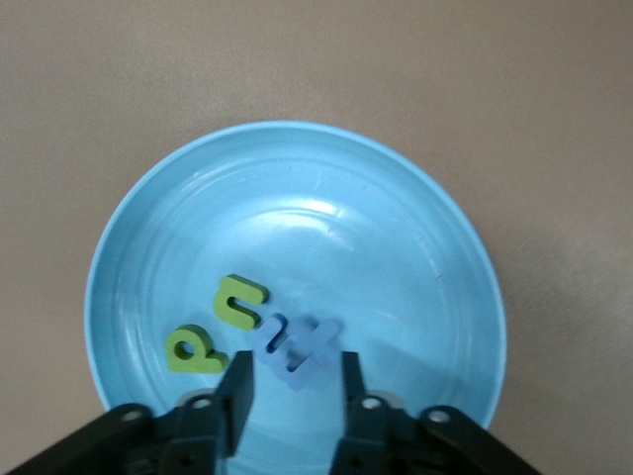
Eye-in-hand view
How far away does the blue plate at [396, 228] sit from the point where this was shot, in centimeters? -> 18.0cm.
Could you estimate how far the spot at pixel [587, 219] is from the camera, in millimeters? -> 177mm.
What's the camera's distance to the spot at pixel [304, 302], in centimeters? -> 19.3cm.
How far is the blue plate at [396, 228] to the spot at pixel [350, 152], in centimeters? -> 4.1cm.
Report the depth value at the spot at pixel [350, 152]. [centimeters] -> 17.0cm.
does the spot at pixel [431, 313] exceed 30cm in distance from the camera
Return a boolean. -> False
